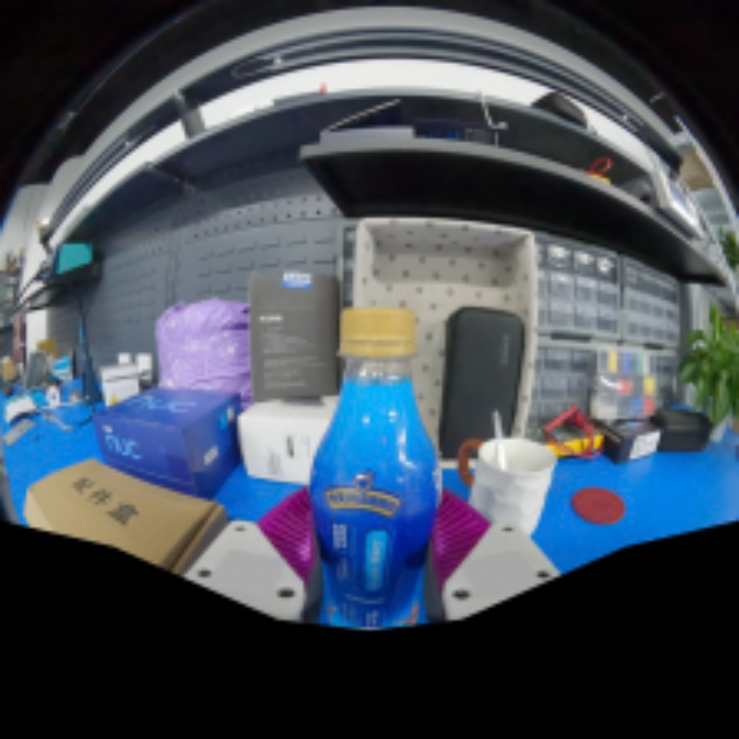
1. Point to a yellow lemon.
yellow lemon not visible
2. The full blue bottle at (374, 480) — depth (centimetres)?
9.0 cm
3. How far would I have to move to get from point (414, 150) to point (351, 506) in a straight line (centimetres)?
38.3 cm
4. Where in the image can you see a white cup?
(513, 483)
